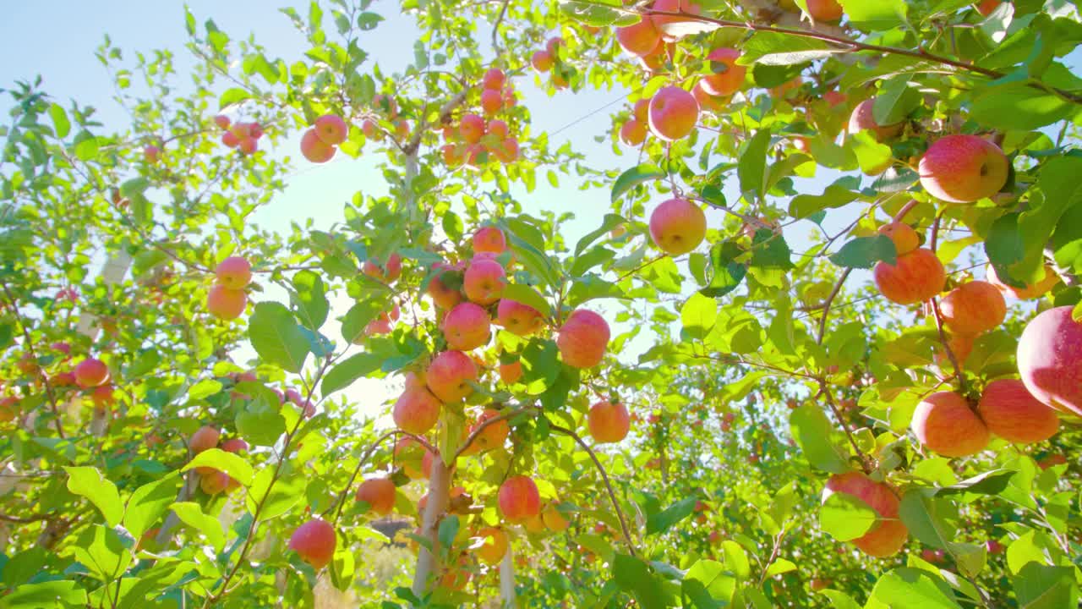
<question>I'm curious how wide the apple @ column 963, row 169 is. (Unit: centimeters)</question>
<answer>8.8 cm.</answer>
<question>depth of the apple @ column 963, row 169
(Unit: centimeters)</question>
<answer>57.2 cm.</answer>
